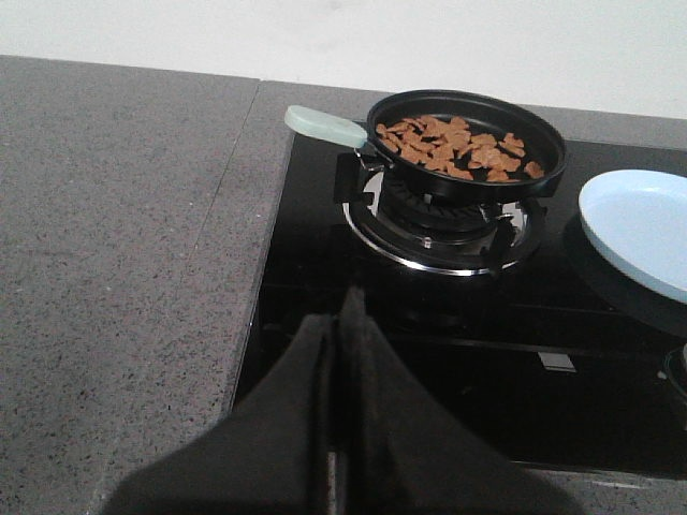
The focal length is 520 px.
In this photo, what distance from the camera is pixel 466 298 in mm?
406

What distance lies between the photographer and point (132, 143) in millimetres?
550

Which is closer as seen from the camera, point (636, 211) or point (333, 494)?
point (333, 494)

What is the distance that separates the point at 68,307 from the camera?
37.4 centimetres

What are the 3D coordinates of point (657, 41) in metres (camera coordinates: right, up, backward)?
(0.387, 0.238, -0.655)

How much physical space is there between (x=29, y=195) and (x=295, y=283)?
0.259 meters

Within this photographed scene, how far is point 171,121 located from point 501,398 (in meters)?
0.453

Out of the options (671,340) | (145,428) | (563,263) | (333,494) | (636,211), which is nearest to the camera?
(333,494)

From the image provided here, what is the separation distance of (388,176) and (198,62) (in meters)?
0.362

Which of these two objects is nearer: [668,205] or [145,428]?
[145,428]

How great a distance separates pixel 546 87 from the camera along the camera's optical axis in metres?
0.697

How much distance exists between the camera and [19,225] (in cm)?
43.7

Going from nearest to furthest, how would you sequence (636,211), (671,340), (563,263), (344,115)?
1. (671,340)
2. (563,263)
3. (636,211)
4. (344,115)

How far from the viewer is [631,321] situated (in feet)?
1.317

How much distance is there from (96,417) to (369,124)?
0.928 ft

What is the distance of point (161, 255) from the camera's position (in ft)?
1.384

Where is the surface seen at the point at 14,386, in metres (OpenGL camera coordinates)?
(-0.201, -0.093, -0.323)

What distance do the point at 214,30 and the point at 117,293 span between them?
1.327 feet

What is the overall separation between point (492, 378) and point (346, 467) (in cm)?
28.7

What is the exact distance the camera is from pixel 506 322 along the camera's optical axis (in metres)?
0.391

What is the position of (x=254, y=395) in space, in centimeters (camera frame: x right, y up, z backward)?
(-1.4, -2.6, -8.4)

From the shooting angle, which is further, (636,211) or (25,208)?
(636,211)

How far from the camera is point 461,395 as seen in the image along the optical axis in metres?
0.338
